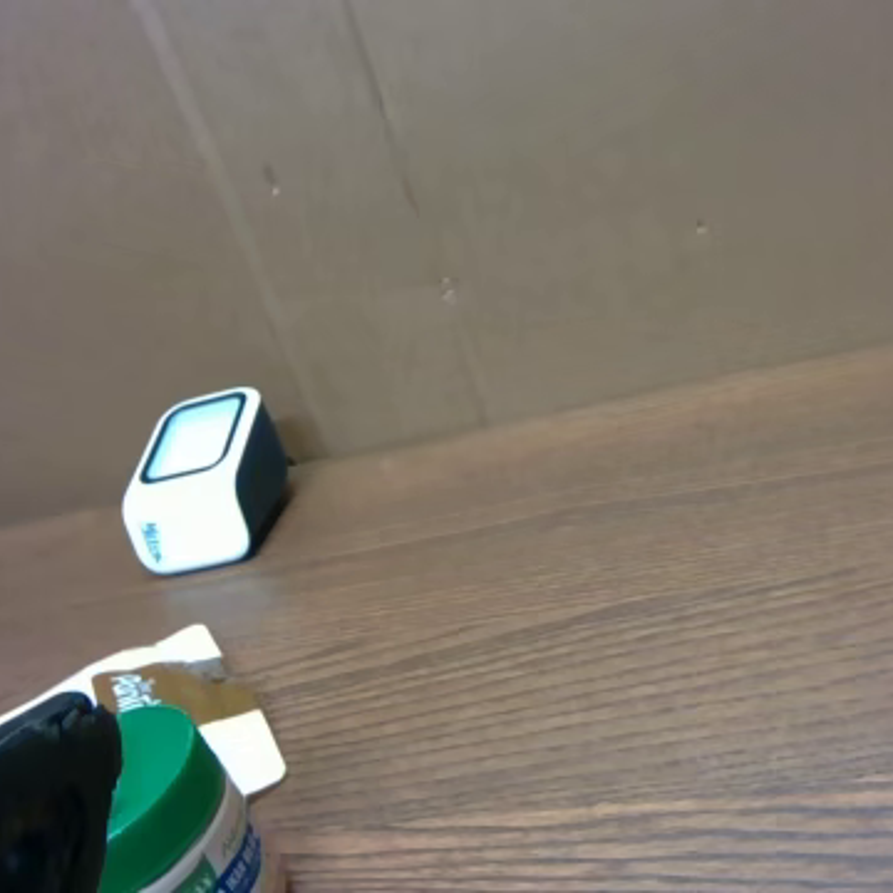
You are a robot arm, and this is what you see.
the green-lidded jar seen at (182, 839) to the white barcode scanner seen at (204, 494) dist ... 32.7 centimeters.
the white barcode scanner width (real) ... 11.8 centimeters.
